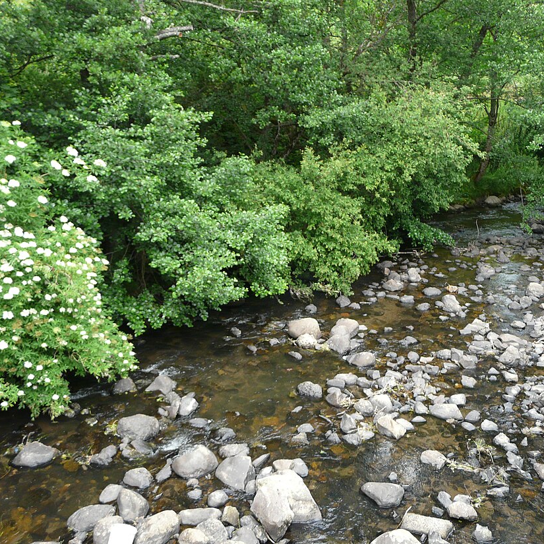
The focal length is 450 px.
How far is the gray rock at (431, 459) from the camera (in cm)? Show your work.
Opposite edges: (421, 453), (445, 464)
True size: about 36.0 cm
Size in the image = sqrt((445 - 421)^2 + (464 - 453)^2) = 26 px
Depth = focal length * true size / size in the image = 450 * 36.0 / 26 = 623.1 cm
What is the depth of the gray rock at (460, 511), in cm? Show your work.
Opposite edges: (447, 509), (477, 513)
True size: about 34.8 cm
Size in the image = sqrt((477 - 447)^2 + (513 - 509)^2) = 30 px
Depth = focal length * true size / size in the image = 450 * 34.8 / 30 = 522.0 cm
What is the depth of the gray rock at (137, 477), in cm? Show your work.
Opposite edges: (122, 479), (153, 478)
True size: about 38.0 cm
Size in the image = sqrt((153 - 122)^2 + (479 - 478)^2) = 31 px
Depth = focal length * true size / size in the image = 450 * 38.0 / 31 = 551.6 cm
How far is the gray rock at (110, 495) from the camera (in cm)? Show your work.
Opposite edges: (115, 484), (103, 503)
True size: about 27.0 cm
Size in the image = sqrt((115 - 103)^2 + (503 - 484)^2) = 22 px
Depth = focal length * true size / size in the image = 450 * 27.0 / 22 = 552.3 cm
